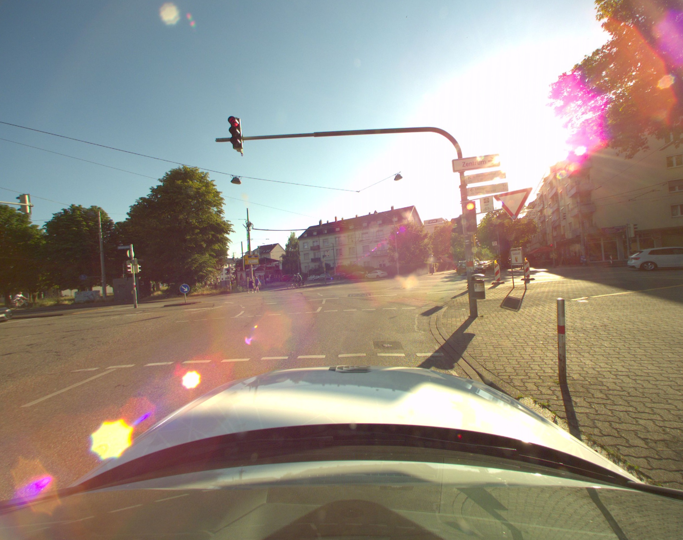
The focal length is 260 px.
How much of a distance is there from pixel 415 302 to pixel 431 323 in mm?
3843

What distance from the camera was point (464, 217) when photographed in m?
6.91

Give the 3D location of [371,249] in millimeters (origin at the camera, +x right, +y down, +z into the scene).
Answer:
(6834, -5148, 69583)

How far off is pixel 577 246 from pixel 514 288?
3433 cm

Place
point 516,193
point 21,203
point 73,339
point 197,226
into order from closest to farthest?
point 516,193
point 73,339
point 21,203
point 197,226

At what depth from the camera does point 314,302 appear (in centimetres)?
1206

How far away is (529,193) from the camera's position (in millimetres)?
6204

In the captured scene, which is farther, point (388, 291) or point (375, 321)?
point (388, 291)

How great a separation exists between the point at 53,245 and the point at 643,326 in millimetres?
54884

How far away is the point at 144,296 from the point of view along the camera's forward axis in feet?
102

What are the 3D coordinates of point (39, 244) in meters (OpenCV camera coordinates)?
(-42.59, -3.25, 35.47)

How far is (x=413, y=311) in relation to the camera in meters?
8.46

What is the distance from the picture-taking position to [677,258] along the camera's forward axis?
51.2 feet

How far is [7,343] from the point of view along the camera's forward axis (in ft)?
27.6

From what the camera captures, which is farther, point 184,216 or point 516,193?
point 184,216

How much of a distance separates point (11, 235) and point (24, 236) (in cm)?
115

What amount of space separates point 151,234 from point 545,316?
35424 mm

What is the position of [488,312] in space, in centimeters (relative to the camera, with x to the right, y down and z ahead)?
(405, 124, 728)

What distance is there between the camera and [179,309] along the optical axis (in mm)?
14098

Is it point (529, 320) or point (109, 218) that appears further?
point (109, 218)

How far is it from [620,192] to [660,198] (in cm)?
347

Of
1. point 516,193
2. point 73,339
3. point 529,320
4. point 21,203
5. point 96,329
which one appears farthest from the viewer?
point 21,203

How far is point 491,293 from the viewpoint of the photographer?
1063 centimetres
